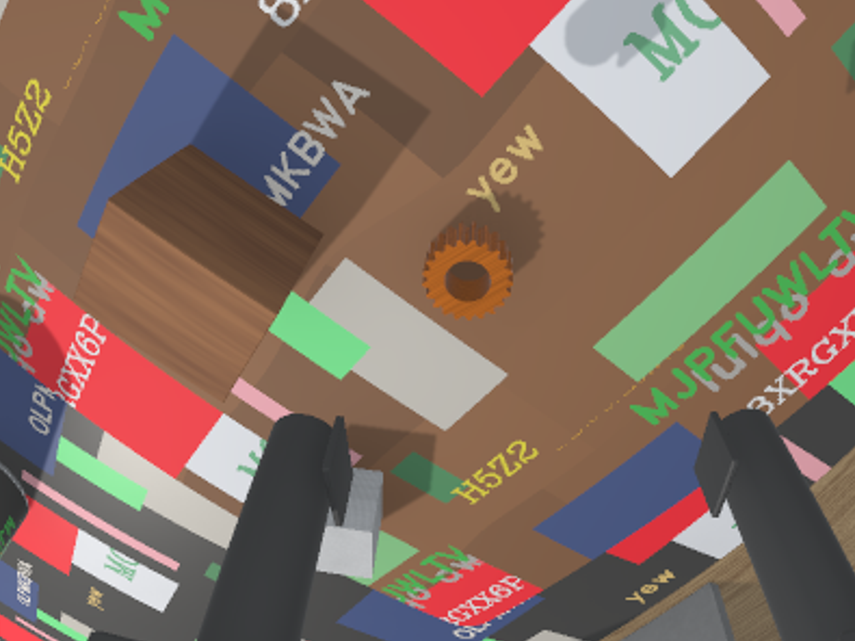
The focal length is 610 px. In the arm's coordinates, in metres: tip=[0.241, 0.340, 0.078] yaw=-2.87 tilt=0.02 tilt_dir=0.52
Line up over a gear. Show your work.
Gear: pixel (462, 289)
Spot straight below the gripper: (512, 257)
Gap right in the image ≈ -0.015 m
Gap up in the image ≈ -0.007 m
Image right, in the arm's axes = (cos(yaw), sin(yaw)) = (cos(-2.87), sin(-2.87)) = (-0.963, -0.268)
Image up, in the arm's axes = (-sin(yaw), cos(yaw)) = (0.268, -0.963)
Move = gap right × image right + gap up × image up = -0.015 × (-0.963, -0.268) + (-0.007) × (0.268, -0.963) = (0.013, 0.011) m
Target = tip + move = (0.241, 0.340) + (0.013, 0.011) = (0.254, 0.351) m
Length of the move = √(0.013² + 0.011²) = 0.017 m
Lined up before moving (within 0.02 m)? 0.017 < 0.02, so yes
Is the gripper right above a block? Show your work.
Block: pixel (193, 267)
Spot straight below the gripper: (512, 257)
Gap right in the image ≈ -0.077 m
Gap up in the image ≈ 0.019 m
Image right, in the arm's axes = (cos(yaw), sin(yaw)) = (cos(-2.87), sin(-2.87)) = (-0.963, -0.268)
Image up, in the arm's axes = (-sin(yaw), cos(yaw)) = (0.268, -0.963)
Move = gap right × image right + gap up × image up = -0.077 × (-0.963, -0.268) + 0.019 × (0.268, -0.963) = (0.079, 0.002) m
Target = tip + move = (0.241, 0.340) + (0.079, 0.002) = (0.320, 0.342) m
Length of the move = √(0.079² + 0.002²) = 0.079 m
Lined up (within 0.02 m)? 0.079 ≥ 0.02, so no
